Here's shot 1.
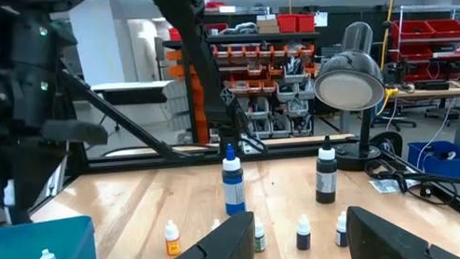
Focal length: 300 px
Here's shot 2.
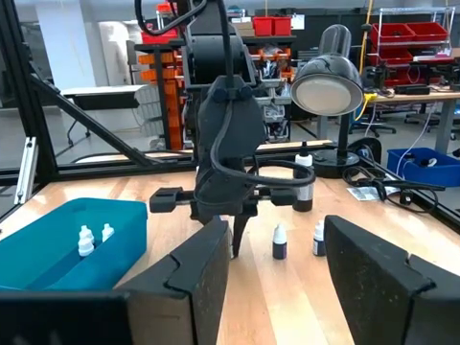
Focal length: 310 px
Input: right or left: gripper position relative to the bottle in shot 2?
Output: left
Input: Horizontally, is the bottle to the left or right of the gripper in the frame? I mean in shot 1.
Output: right
